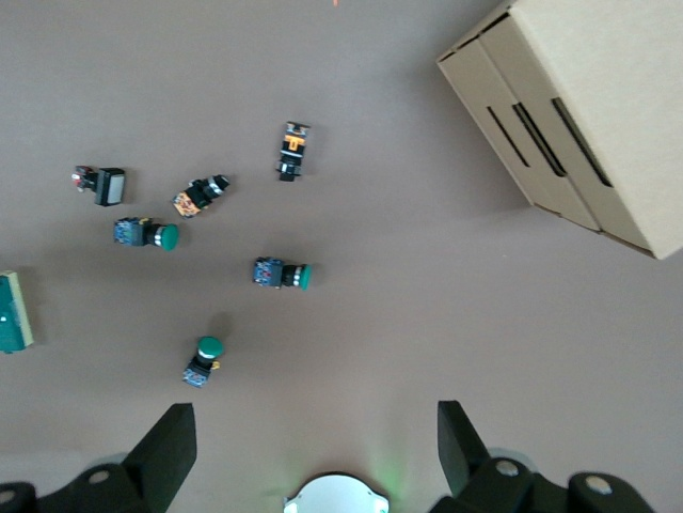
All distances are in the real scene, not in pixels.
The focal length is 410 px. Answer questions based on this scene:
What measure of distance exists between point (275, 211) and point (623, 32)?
43.2 centimetres

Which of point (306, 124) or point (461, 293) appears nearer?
point (306, 124)

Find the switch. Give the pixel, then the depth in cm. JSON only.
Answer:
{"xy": [110, 186], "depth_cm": 55.3}

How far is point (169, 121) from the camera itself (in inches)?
21.78

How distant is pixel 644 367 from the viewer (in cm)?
67.3

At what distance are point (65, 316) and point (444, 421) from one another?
2.257 feet

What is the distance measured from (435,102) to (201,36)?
0.32m

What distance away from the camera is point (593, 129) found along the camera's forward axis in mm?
316

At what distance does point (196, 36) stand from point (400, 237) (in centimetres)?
37.9

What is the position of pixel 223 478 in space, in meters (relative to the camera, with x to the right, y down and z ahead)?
(-0.217, 0.397, 0.740)

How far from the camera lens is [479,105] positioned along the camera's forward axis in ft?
1.64

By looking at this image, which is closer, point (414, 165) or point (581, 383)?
point (414, 165)

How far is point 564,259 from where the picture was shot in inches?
24.23

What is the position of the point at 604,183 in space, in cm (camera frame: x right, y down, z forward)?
(21.8, -6.3, 34.3)

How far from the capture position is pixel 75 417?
2.292 ft

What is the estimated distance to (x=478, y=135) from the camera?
561mm

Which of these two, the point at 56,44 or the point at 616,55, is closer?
the point at 616,55

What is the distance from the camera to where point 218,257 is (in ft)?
2.01
